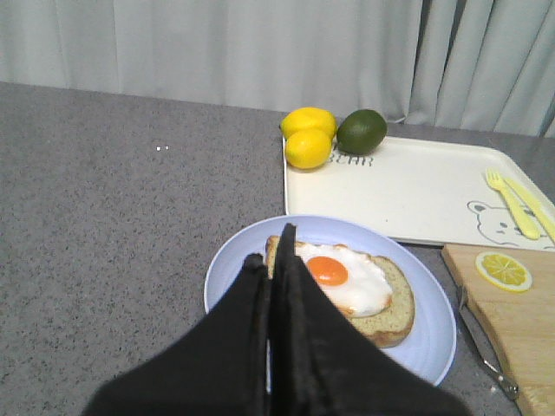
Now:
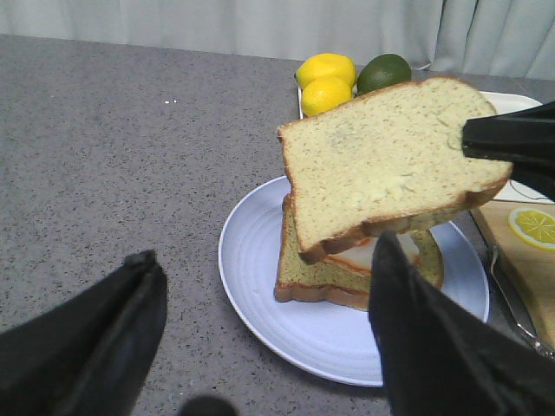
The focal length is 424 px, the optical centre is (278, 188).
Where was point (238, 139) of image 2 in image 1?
[226, 184]
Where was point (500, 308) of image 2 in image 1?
[468, 345]
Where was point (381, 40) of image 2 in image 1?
[359, 95]
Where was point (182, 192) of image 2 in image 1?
[171, 233]
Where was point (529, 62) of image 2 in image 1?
[495, 118]
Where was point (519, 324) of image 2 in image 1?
[485, 361]
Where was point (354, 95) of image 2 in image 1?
[334, 146]
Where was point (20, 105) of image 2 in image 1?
[18, 149]
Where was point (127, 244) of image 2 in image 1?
[117, 282]
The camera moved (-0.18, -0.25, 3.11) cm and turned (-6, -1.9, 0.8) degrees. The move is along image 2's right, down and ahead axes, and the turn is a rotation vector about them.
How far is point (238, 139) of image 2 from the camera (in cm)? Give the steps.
In image 1: (226, 184)
Lens distortion: small
Corrected for the turn = (226, 184) rotated by (6, 1.9, -0.8) degrees = (240, 140)
Disparity in x = 240 - 238 = 2 px, too small to triangulate
Depth by eye ≈ 53.3 cm
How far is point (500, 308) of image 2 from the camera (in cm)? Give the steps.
In image 1: (468, 345)
Lens distortion: small
Corrected for the turn = (468, 345) rotated by (6, 1.9, -0.8) degrees = (481, 296)
Disparity in x = 481 - 500 = -19 px
Pixels from centre = 481 - 278 = 203 px
Depth = (focal length · move right - pixels from centre · move ahead) / disparity = (424 · (-0.18) - 203 · 3.11) / (-19) = (-76.32 - 631.33) / (-19) = -707.65 / (-19) = 37.2 cm
